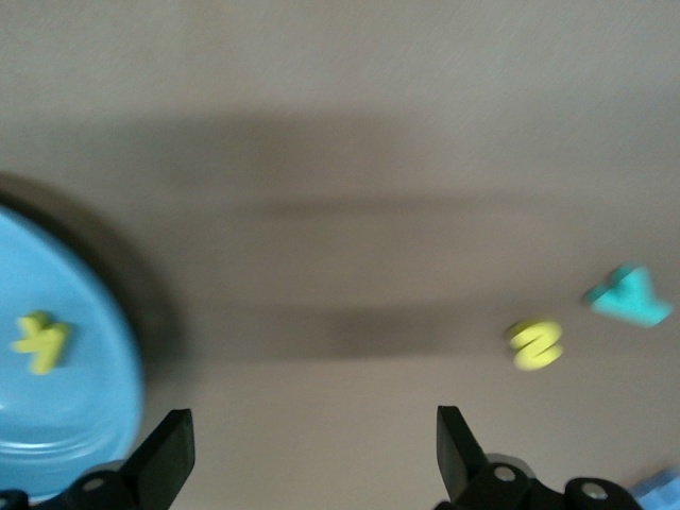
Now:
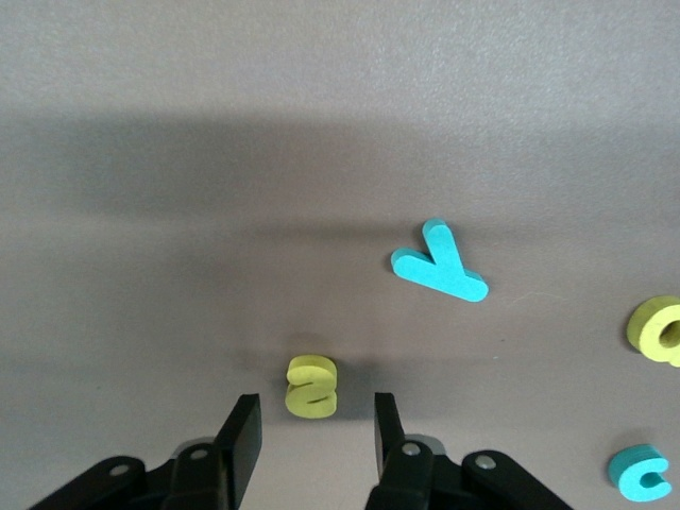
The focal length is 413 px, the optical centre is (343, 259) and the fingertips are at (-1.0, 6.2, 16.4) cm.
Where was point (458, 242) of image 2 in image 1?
[652, 279]
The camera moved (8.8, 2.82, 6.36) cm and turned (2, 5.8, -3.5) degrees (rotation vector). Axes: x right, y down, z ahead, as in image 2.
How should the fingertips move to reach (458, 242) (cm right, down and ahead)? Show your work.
Match in image 1: (652, 279)
Lens distortion: small
With the camera's turn undone = (652, 279) rotated by (-2, -5.8, 3.5) degrees = (590, 308)
Parallax in x = 590 - 458 = 132 px
Pixels from centre = 590 - 343 = 247 px
Depth = (focal length * move right - pixels from centre * move ahead) / parallax = (413 * 8.8 - 247 * 6.36) / 132 = (3634.4 - 1570.92) / 132 = 2063.48 / 132 = 15.6 cm
Right of the camera = (x - centre x) * depth / focal length = (458 - 343) * 15.6 / 413 = 4.3 cm
Down from the camera = (y - centre y) * depth / focal length = (242 - 259) * 15.6 / 413 = -0.6 cm
Offset = (right, down, depth) - fingertips = (4.3, -0.6, 15.6) - (-1.0, 6.2, 16.4) = (5.3, -6.8, -0.8) cm
Between the fingers? no
